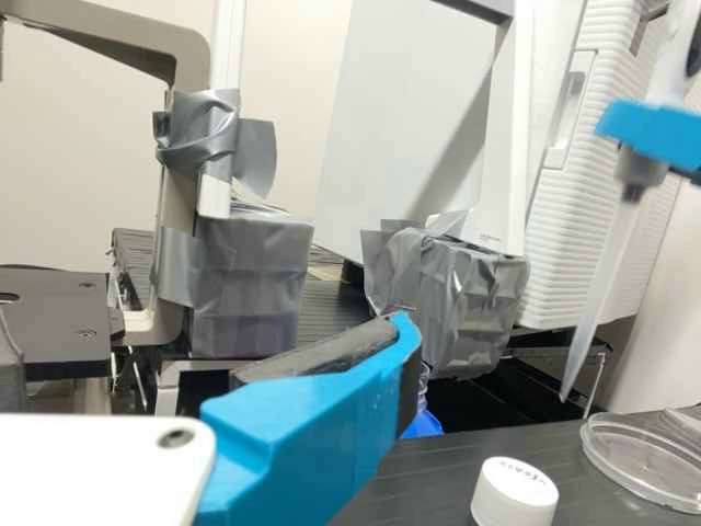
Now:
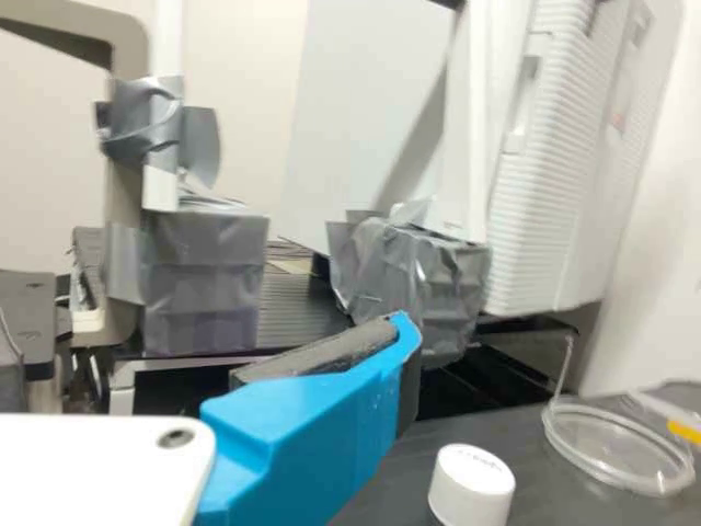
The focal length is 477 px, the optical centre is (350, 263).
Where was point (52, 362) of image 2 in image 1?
[109, 359]
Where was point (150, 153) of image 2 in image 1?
[207, 163]
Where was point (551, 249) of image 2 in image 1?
[588, 264]
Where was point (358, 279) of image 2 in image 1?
[393, 288]
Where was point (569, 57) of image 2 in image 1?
[613, 74]
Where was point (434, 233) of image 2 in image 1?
[471, 245]
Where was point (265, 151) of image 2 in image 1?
[297, 158]
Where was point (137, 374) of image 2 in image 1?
[182, 373]
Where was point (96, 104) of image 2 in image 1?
[156, 114]
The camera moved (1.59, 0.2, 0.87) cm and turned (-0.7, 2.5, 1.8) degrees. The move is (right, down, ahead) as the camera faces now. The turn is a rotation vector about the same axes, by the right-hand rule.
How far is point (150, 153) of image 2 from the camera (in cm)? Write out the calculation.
Same point in image 1: (207, 163)
Lens distortion: small
Corrected for the turn = (207, 163) rotated by (0.7, -2.5, -1.8) degrees = (180, 160)
Disparity in x = 180 - 150 = 30 px
Pixels from centre = 180 - 350 = -170 px
Depth = (focal length * move right - pixels from centre * move ahead) / disparity = (477 * 1.59 - (-170) * 0.87) / 30 = (758.43 - (-147.9)) / 30 = 906.33 / 30 = 30.2 cm
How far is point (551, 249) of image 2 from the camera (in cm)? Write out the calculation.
Same point in image 1: (588, 264)
Lens distortion: small
Corrected for the turn = (588, 264) rotated by (0.7, -2.5, -1.8) degrees = (562, 251)
Disparity in x = 562 - 551 = 11 px
Pixels from centre = 562 - 350 = 212 px
Depth = (focal length * move right - pixels from centre * move ahead) / disparity = (477 * 1.59 - 212 * 0.87) / 11 = (758.43 - 184.44) / 11 = 573.99 / 11 = 52.2 cm
